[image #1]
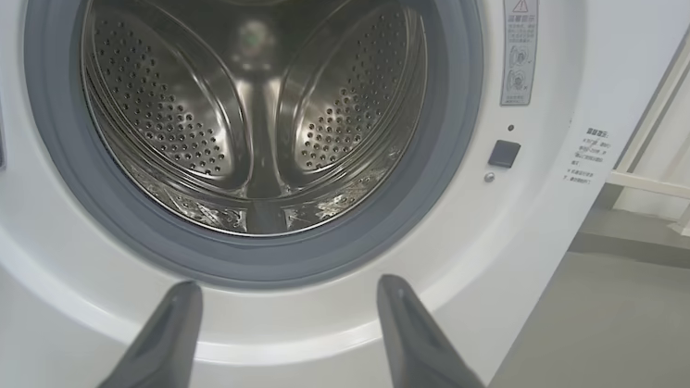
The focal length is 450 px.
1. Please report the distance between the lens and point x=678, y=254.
1581mm
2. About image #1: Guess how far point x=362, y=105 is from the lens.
723mm
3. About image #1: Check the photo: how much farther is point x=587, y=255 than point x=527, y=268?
1053mm
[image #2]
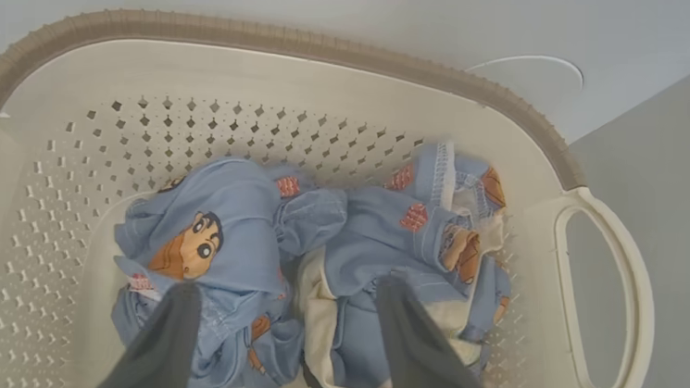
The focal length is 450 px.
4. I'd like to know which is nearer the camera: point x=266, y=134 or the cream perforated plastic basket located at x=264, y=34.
the cream perforated plastic basket located at x=264, y=34
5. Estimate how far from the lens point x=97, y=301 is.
263mm
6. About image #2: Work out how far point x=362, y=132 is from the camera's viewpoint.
280mm
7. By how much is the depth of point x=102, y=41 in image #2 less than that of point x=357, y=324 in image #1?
250mm
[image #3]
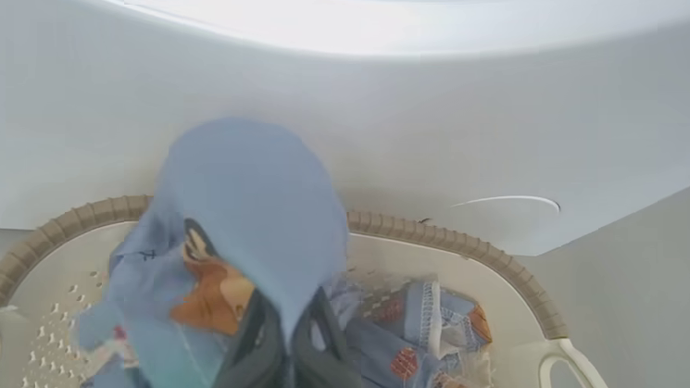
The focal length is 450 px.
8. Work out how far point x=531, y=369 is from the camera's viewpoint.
261mm
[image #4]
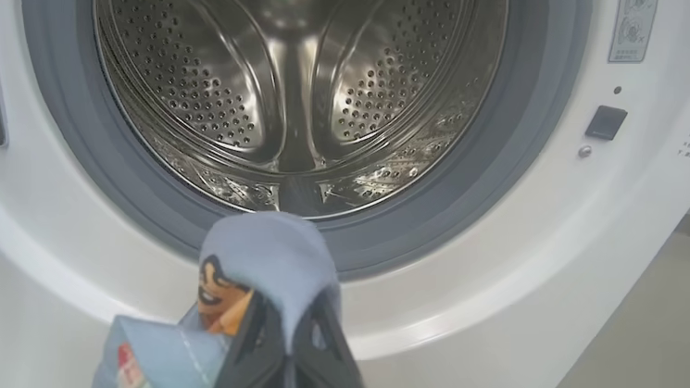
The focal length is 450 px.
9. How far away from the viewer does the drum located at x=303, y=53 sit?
607mm
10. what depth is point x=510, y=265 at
378mm
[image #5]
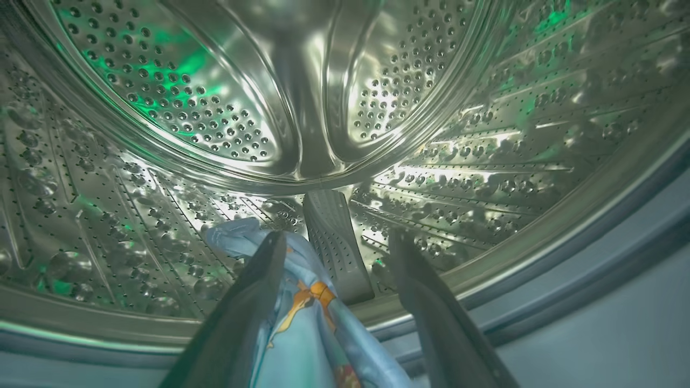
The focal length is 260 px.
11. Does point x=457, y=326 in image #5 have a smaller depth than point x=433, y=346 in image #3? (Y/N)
Y
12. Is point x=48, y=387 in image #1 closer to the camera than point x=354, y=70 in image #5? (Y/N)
N
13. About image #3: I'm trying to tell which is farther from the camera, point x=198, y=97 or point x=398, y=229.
point x=398, y=229
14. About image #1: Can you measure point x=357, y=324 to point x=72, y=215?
277mm
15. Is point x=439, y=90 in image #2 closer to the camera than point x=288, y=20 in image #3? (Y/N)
N
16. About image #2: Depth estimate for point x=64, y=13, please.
224mm
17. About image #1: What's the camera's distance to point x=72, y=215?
346mm
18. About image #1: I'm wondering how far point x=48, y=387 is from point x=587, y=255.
1518mm
